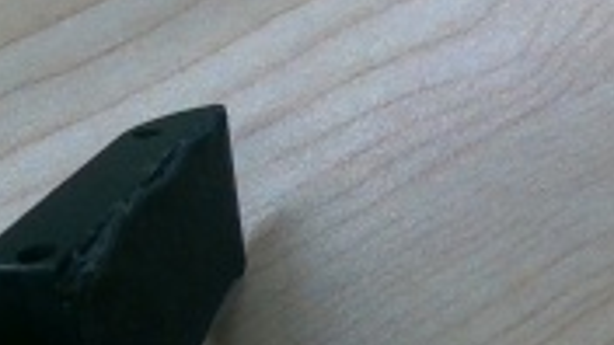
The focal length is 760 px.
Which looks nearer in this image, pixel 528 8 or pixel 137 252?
pixel 137 252

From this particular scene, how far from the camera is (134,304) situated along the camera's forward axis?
0.243 feet

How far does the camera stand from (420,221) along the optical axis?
104 mm

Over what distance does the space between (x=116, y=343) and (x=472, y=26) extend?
7.1cm

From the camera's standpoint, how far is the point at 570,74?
4.24 inches

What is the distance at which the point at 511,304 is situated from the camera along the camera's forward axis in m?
0.097

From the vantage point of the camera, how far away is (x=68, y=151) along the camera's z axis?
11.8 centimetres

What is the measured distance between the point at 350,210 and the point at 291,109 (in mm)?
18

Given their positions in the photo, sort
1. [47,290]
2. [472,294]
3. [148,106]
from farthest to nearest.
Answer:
[148,106] > [472,294] > [47,290]

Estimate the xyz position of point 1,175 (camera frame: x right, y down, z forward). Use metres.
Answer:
(-0.042, 0.000, 0.119)

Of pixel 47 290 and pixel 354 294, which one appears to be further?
pixel 354 294

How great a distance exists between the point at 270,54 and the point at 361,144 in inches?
0.83

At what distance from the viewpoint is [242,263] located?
0.106 meters

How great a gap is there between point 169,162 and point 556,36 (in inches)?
2.43

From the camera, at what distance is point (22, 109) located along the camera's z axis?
4.83 inches

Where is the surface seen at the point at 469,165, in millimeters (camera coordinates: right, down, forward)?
(23, -1, 106)

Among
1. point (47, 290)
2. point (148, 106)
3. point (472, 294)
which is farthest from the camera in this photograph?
point (148, 106)

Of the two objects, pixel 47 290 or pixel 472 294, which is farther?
pixel 472 294

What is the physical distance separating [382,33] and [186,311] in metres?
0.054

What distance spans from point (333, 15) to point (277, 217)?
1.32 inches

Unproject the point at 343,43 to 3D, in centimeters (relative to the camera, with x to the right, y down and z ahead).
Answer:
(0.6, -2.0, 11.7)

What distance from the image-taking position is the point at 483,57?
0.112 m

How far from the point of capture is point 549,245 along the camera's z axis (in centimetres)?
9.9
